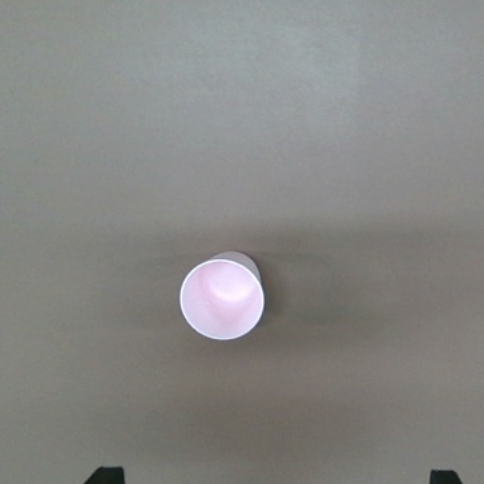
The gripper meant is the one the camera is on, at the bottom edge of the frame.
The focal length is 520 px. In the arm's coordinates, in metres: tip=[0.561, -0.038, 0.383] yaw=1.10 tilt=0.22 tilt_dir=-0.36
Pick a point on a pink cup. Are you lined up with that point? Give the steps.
Pink cup: at (221, 297)
Spot straight below the gripper: (292, 230)
Error right in the image ~ -0.077 m
Error up in the image ~ -0.067 m
Image right, in the arm's axes = (cos(yaw), sin(yaw)) = (cos(1.10), sin(1.10)) = (0.454, 0.891)
Image up, in the arm's axes = (-sin(yaw), cos(yaw)) = (-0.891, 0.454)
Move = error right * image right + error up * image up = -0.077 * (0.454, 0.891) + (-0.067) * (-0.891, 0.454) = (0.025, -0.099) m
Goal = tip + move = (0.561, -0.038) + (0.025, -0.099) = (0.586, -0.137) m
Distance to move = sqrt(0.025**2 + (-0.099)**2) = 0.102 m
Lined up (within 0.02 m)? 0.102 >= 0.02, so no
